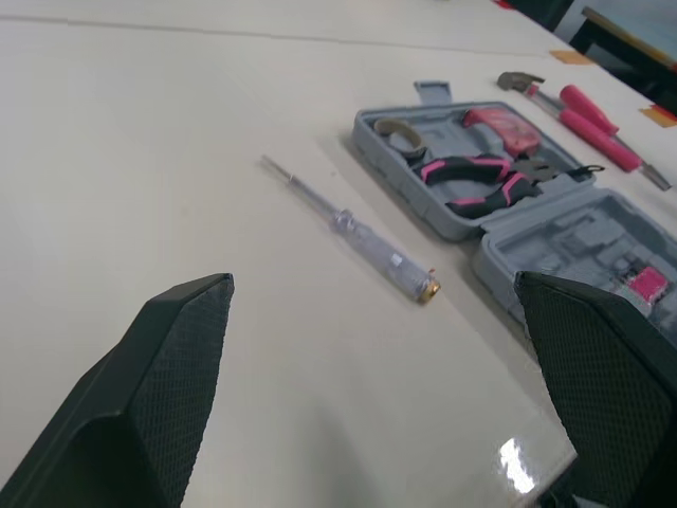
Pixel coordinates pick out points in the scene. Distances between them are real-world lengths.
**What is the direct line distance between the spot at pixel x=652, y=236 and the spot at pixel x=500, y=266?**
18.9 centimeters

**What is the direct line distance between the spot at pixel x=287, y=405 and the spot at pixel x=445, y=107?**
28.8 centimeters

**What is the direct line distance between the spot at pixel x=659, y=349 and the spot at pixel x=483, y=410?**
12.9 centimeters

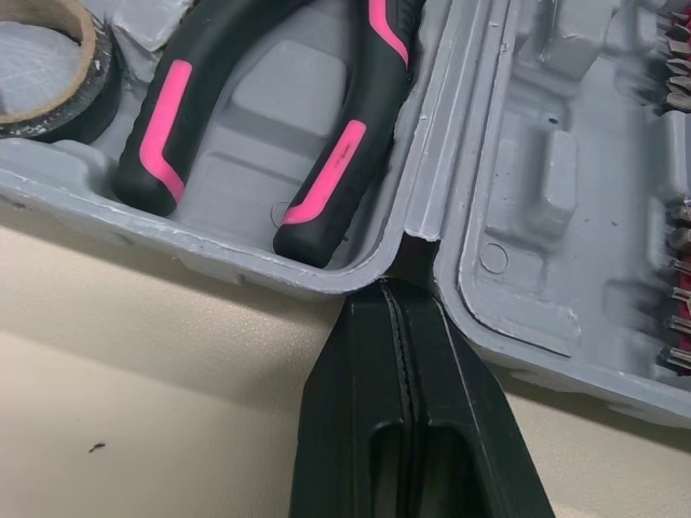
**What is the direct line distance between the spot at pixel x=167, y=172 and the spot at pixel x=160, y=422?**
4.6 centimeters

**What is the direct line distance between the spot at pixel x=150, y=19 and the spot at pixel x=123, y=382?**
7.8 centimeters

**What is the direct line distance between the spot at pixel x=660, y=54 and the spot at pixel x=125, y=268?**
15.7 centimeters

